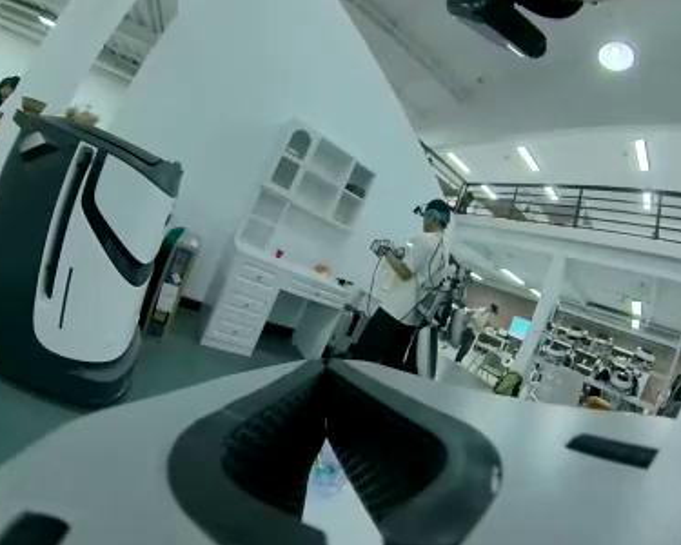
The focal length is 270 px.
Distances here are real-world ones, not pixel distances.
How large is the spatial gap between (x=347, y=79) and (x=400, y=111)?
0.73 metres

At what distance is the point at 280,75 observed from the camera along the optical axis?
1968mm

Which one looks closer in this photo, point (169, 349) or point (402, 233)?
point (169, 349)

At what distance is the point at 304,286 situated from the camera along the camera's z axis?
6.680 ft

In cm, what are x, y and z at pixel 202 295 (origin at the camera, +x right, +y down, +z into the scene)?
(-118.4, 22.4, 221.4)

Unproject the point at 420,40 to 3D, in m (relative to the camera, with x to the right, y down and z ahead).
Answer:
(1.841, -4.884, 4.518)

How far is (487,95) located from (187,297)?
716.9 centimetres

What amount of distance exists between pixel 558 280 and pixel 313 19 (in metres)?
4.81

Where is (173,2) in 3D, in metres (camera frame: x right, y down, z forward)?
(-1.322, -2.105, 1.290)

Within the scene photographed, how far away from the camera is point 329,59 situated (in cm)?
212.4

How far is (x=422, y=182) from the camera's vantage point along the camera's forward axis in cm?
306.8

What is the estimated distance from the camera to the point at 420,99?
601.1 centimetres

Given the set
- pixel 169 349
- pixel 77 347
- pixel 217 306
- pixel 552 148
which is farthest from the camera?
pixel 552 148

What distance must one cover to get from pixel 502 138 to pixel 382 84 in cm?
443.9

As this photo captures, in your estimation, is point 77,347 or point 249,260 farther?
point 249,260

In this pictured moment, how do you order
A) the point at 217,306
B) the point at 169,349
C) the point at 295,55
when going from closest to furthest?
the point at 169,349, the point at 217,306, the point at 295,55

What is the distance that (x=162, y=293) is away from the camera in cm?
147.2

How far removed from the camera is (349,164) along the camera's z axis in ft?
7.74

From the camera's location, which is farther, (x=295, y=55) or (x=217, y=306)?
(x=295, y=55)

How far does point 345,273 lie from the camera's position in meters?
2.83

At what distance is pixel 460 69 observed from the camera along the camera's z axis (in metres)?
4.91

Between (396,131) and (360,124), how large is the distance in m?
0.49

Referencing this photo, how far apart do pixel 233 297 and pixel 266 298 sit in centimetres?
23.1
